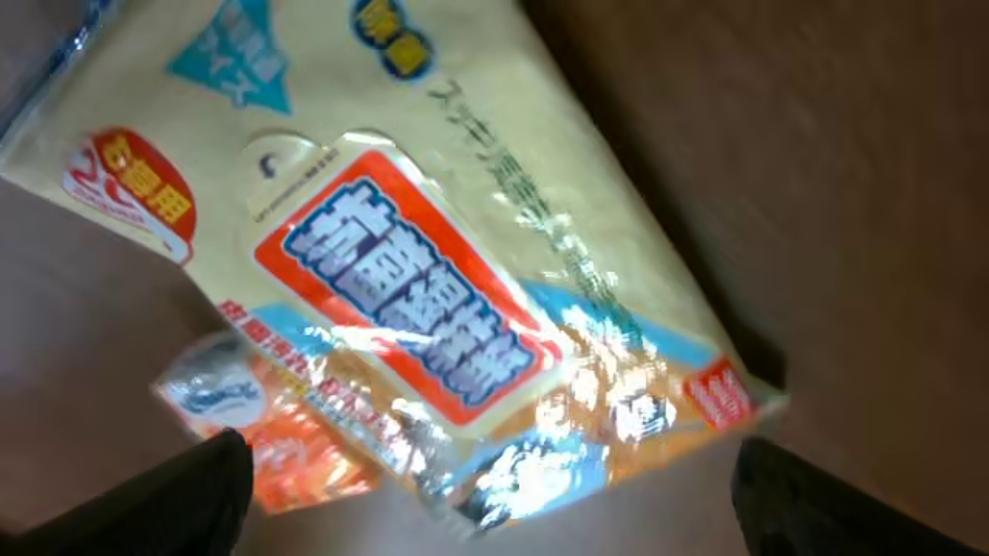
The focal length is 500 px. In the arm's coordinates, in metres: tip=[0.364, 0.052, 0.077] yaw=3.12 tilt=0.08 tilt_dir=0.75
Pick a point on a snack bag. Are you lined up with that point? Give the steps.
Snack bag: at (342, 149)
Going straight down, the gripper lands at: (502, 307)
Offset right in the image ≈ -0.038 m
Offset up in the image ≈ 0.047 m
Image right, in the arm's axes = (cos(yaw), sin(yaw)) = (cos(3.12), sin(3.12)) = (-1.000, 0.022)
Image up, in the arm's axes = (-sin(yaw), cos(yaw)) = (-0.022, -1.000)
Move = offset right * image right + offset up * image up = -0.038 * (-1.000, 0.022) + 0.047 * (-0.022, -1.000) = (0.037, -0.048) m
Goal = tip + move = (0.364, 0.052) + (0.037, -0.048) = (0.401, 0.004) m
Distance to move = sqrt(0.037^2 + (-0.048)^2) = 0.061 m
Lined up (within 0.02 m)? 0.061 >= 0.02, so no
